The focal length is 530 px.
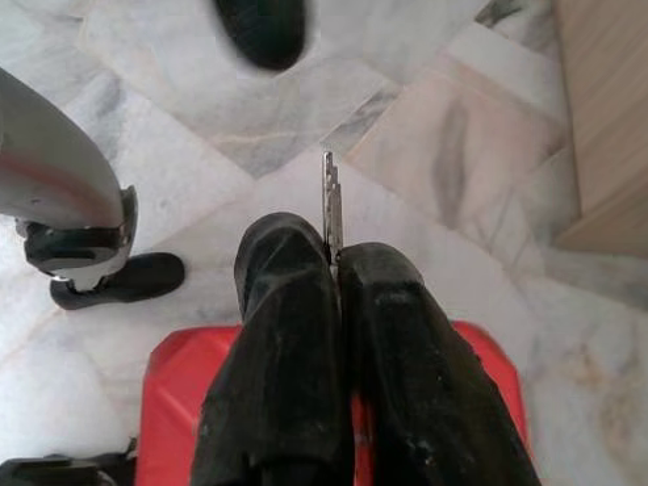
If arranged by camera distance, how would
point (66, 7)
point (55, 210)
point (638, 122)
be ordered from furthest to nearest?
point (66, 7), point (638, 122), point (55, 210)

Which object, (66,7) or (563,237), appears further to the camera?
(66,7)

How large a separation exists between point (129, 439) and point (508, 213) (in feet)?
2.211

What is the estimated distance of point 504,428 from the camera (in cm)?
5.9

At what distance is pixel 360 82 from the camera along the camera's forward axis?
3.126ft

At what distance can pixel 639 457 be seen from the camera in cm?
79.2

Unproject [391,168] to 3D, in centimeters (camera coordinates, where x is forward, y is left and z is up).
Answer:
(90.0, -11.3, 12.5)

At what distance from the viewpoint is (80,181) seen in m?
0.400

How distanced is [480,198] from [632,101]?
0.263 meters

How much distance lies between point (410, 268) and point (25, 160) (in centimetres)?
33.2

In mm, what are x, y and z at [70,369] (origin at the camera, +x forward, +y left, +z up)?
(737, 352, -176)

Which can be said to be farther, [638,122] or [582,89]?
[582,89]

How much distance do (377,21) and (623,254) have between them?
0.598 m

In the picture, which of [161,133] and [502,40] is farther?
[502,40]

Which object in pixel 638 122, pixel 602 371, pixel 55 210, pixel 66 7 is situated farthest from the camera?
pixel 66 7

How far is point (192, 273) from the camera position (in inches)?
31.57

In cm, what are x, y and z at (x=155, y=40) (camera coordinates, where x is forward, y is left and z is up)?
(94.9, 30.1, 36.3)

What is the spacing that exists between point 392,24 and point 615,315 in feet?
2.116

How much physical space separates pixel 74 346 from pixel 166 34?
1.849ft

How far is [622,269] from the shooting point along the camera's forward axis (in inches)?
34.94

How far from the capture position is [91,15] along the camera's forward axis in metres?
0.959

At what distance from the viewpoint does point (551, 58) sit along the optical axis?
100.2 cm

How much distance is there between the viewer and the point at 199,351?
0.364 metres
